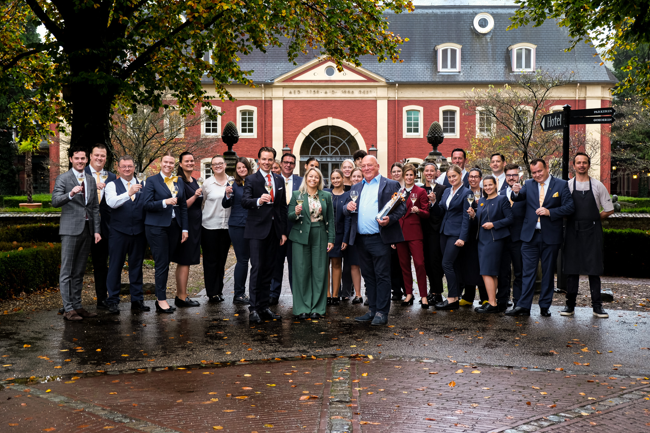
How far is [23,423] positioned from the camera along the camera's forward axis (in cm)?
400

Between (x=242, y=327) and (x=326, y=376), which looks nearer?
(x=326, y=376)

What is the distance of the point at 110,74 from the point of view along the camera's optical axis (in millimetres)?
10263

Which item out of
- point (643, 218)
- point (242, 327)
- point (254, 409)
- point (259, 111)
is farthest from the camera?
point (259, 111)

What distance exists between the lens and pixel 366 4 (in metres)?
12.3

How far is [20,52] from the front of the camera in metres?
13.7

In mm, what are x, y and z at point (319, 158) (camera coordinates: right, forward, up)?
(-306, 35825, 3456)

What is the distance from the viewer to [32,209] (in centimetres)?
2804

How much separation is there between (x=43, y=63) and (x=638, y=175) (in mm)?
43685

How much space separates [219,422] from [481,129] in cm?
3264

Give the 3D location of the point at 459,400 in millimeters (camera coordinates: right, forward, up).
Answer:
(1011, 4537, -1386)

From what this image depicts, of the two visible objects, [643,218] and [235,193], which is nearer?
[235,193]

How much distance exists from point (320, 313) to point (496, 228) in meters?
2.63

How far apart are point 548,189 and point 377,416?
4.92 m

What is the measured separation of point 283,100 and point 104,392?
31.9 m

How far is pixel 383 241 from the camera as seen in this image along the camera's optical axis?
24.4 feet

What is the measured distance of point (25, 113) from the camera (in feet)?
49.8

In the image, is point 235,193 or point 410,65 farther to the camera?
point 410,65

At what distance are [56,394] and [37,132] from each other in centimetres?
1286

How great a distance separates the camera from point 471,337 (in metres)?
6.68

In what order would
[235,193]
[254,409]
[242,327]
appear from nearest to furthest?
[254,409], [242,327], [235,193]

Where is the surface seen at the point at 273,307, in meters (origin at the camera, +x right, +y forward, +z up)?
(-0.74, 8.69, -1.31)

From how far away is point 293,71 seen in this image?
3483 centimetres
